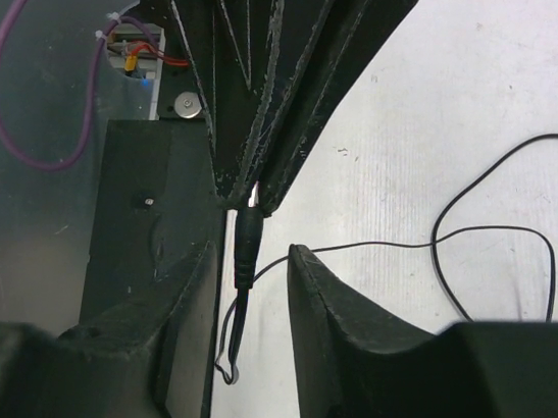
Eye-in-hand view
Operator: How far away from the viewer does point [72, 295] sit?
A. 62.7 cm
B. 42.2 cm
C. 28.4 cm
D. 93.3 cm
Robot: B
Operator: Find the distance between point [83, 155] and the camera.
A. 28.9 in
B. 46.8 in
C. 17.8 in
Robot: C
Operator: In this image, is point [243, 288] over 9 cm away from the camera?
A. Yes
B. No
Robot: A
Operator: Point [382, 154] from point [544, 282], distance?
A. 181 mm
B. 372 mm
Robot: A
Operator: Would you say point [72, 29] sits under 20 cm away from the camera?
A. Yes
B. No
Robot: B
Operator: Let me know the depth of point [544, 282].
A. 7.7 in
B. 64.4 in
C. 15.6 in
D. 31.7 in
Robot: C
